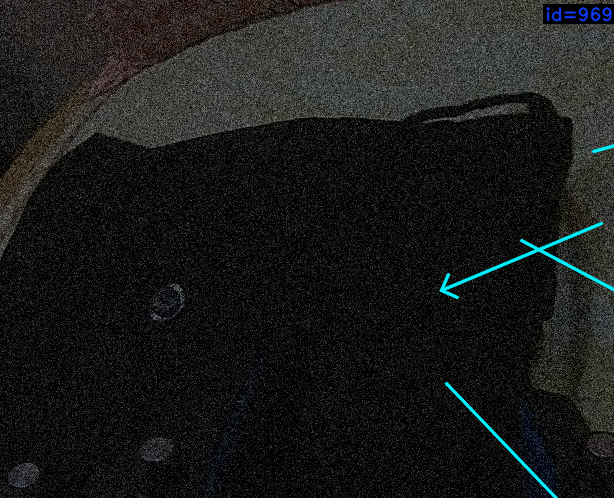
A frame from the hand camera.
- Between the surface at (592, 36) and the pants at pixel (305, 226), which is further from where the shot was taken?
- Between the surface at (592, 36) and the pants at pixel (305, 226), the one that lies farther from the camera is the surface at (592, 36).
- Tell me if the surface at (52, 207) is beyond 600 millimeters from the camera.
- No
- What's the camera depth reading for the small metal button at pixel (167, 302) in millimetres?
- The small metal button at pixel (167, 302) sits 168 millimeters from the camera.
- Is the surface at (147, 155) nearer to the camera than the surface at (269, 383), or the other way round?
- Looking at the surface at (269, 383) and the surface at (147, 155), the camera sits closer to the surface at (269, 383).
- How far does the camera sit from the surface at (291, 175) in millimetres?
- In this image, the depth of the surface at (291, 175) is roughly 173 millimeters.
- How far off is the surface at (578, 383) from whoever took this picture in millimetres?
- As far as I can tell, the surface at (578, 383) is 99 millimeters from the camera.
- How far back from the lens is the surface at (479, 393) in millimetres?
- Measured from the camera, the surface at (479, 393) is 92 millimeters away.
